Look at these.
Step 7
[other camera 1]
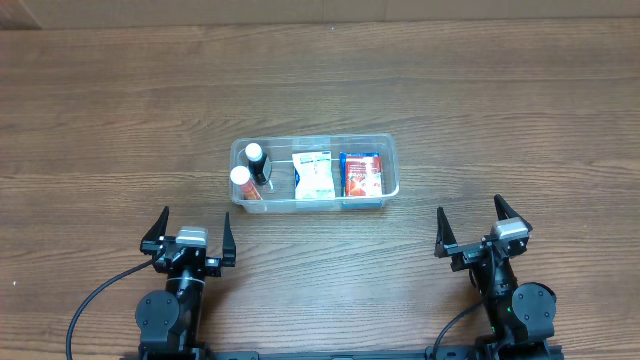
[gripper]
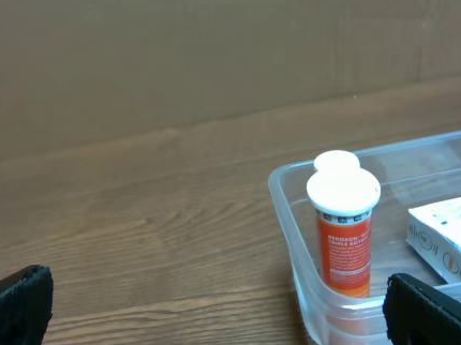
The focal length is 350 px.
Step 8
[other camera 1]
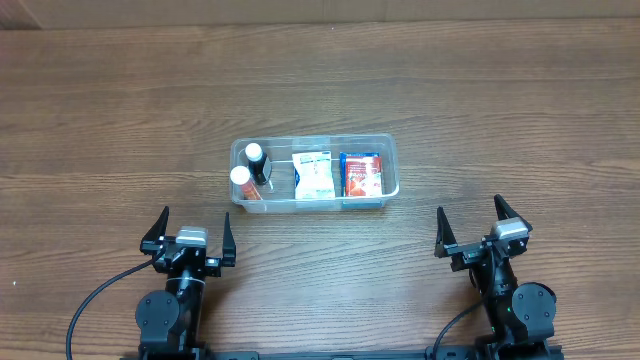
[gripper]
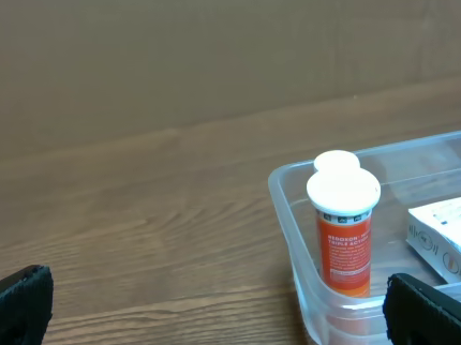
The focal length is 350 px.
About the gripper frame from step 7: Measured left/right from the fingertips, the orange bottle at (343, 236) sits six centimetres to the right.
